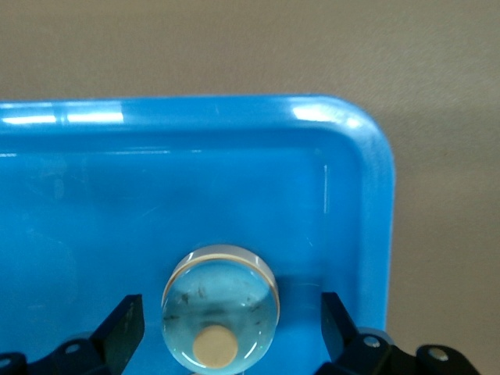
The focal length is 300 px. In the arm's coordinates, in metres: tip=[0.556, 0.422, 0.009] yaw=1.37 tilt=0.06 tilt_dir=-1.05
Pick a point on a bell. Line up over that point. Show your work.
Bell: at (222, 309)
Going straight down, the gripper lands at: (231, 298)
Error right in the picture: about -0.002 m
Error up in the picture: about 0.009 m (measured in the arm's xy plane; from this camera angle, the point appears below the landing spot)
Picture right, in the arm's axes = (cos(yaw), sin(yaw)) = (cos(1.37), sin(1.37)) = (0.199, 0.980)
Picture up, in the arm's axes = (-sin(yaw), cos(yaw)) = (-0.980, 0.199)
Move = error right * picture right + error up * picture up = -0.002 * (0.199, 0.980) + 0.009 * (-0.980, 0.199) = (-0.009, 0.000) m
New position = tip + move = (0.556, 0.422) + (-0.009, 0.000) = (0.547, 0.422) m
Length of the move = sqrt((-0.009)^2 + 0.000^2) = 0.009 m
Lined up before moving (within 0.02 m)? 0.009 < 0.02, so yes
